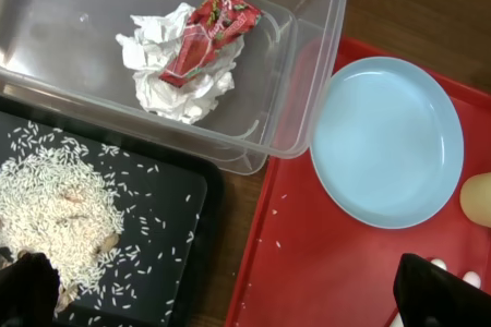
Query: find the forward offset of the red wrapper from the fingertips along the tool axis
Use centimeters.
Result: Approximately 30.1cm.
Query: Compute the lateral displacement of the plate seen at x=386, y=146 from the center of the fingertips. Use centimeters.
Result: 18.0cm right.
Query: Does pointing the jaws straight at the red wrapper require an upward or a downward shift in the gripper camera image?
Result: Up.
